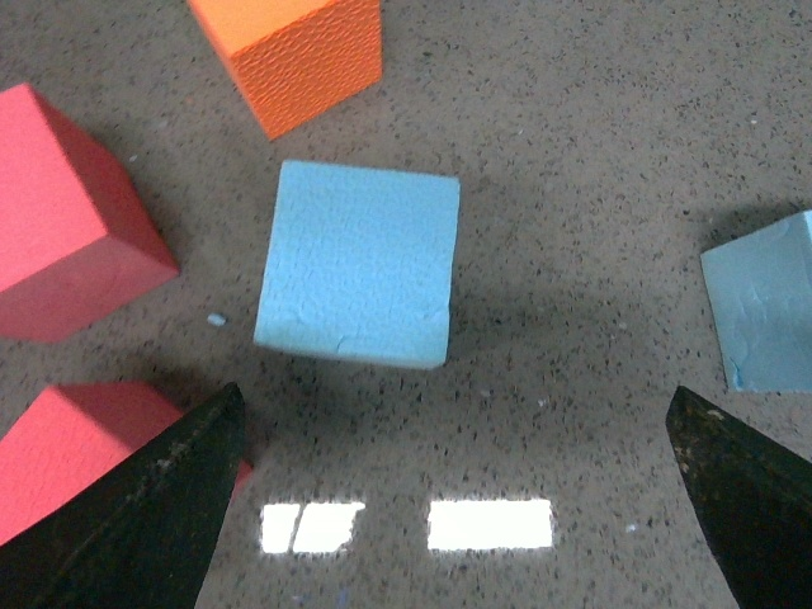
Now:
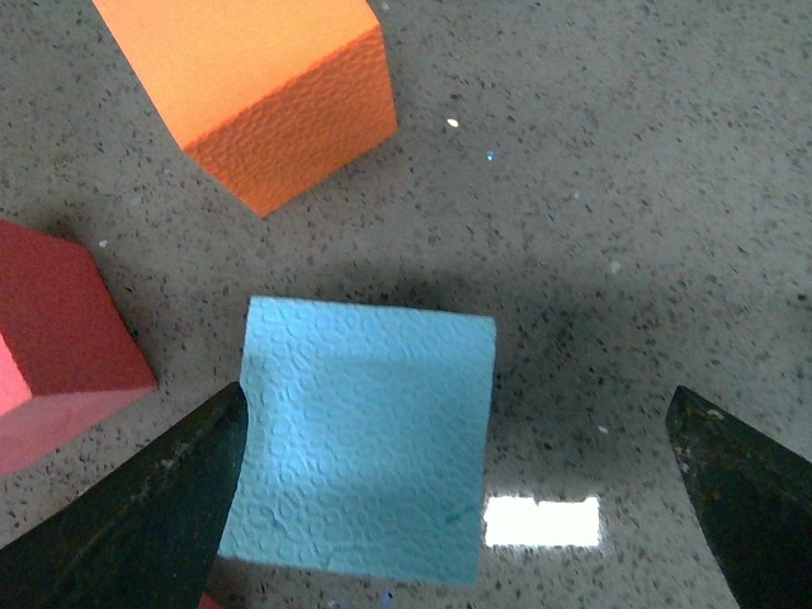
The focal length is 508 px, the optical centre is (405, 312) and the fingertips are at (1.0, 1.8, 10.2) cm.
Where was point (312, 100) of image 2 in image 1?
[324, 34]
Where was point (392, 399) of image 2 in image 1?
[386, 232]
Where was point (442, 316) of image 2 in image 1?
[422, 177]
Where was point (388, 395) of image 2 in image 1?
[383, 229]
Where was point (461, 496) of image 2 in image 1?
[435, 298]
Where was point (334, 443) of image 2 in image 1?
[343, 263]
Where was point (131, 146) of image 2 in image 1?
[159, 81]
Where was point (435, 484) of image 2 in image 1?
[417, 291]
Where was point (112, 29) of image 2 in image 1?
out of view
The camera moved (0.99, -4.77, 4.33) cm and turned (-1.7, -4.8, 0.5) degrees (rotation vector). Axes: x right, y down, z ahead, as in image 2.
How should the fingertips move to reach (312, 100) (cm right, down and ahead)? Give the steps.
Same point in image 1: (324, 34)
Lens distortion: small
Without the rotation = (324, 34) rotated by (1.7, 4.8, -0.5) degrees = (364, 18)
Shift in y = 18 - 100 = -82 px
Pixels from centre = 18 - 312 = -294 px
Depth = (focal length · move down - pixels from centre · move ahead) / shift = (508 · (-4.77) - (-294) · 4.33) / (-82) = (-2423.16 - (-1273.02)) / (-82) = -1150.14 / (-82) = 14.0 cm
Right of the camera = (x - centre x) · depth / focal length = (312 - 405) · 14.0 / 508 = -2.6 cm
Down from the camera = (y - centre y) · depth / focal length = (100 - 312) · 14.0 / 508 = -5.8 cm
Offset = (right, down, depth) - fingertips = (-2.6, -5.8, 14.0) - (1.0, 1.8, 10.2) = (-3.6, -7.6, 3.8) cm
Between the fingers? no
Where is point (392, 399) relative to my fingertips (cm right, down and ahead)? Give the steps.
Same point in image 1: (386, 232)
Lens distortion: small
Without the rotation = (386, 232) rotated by (1.7, 4.8, -0.5) degrees = (428, 216)
Shift in y = 216 - 399 = -183 px
Pixels from centre = 216 - 312 = -96 px
Depth = (focal length · move down - pixels from centre · move ahead) / shift = (508 · (-4.77) - (-96) · 4.33) / (-183) = (-2423.16 - (-415.68)) / (-183) = -2007.48 / (-183) = 11.0 cm
Right of the camera = (x - centre x) · depth / focal length = (392 - 405) · 11.0 / 508 = -0.3 cm
Down from the camera = (y - centre y) · depth / focal length = (399 - 312) · 11.0 / 508 = 1.9 cm
Offset = (right, down, depth) - fingertips = (-0.3, 1.9, 11.0) - (1.0, 1.8, 10.2) = (-1.3, 0.1, 0.8) cm
Between the fingers? maybe
